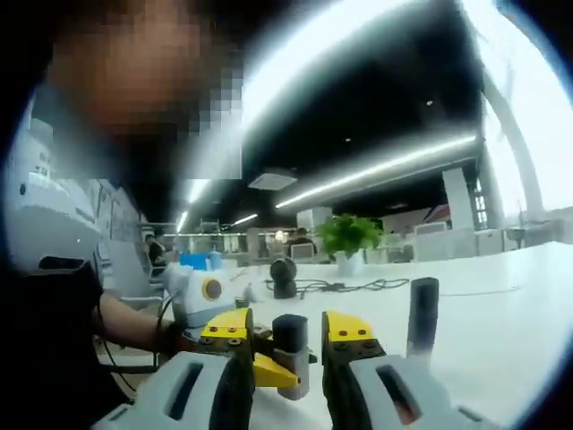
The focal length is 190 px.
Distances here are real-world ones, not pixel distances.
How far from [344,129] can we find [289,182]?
5.876ft

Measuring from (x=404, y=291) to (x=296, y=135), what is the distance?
2.702m

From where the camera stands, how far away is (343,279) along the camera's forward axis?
801 millimetres

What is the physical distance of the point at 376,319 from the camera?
34.1cm

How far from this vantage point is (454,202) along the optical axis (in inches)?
128.38

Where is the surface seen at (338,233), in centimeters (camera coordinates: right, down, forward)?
(21.0, 6.0, 89.2)

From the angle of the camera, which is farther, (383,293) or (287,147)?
(287,147)

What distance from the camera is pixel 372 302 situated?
1.481 ft

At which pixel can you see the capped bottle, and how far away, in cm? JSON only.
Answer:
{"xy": [290, 346], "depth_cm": 12.1}

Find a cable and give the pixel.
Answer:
(358,287)

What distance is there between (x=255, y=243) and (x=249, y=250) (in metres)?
0.274

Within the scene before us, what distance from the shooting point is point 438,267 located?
0.659 meters

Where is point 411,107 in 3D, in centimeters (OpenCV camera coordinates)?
(161.9, -157.1, 192.5)

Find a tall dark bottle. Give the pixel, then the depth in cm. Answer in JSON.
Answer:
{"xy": [423, 312], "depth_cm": 15.4}

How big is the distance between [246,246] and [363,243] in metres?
4.713

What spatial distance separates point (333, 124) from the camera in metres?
2.463

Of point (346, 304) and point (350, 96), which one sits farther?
point (350, 96)

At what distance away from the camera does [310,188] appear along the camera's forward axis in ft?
14.871

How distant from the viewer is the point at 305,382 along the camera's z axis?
0.118 m

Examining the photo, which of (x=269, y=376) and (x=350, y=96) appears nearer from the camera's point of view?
(x=269, y=376)

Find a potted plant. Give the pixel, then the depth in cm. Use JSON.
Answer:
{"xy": [349, 240], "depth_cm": 87.3}
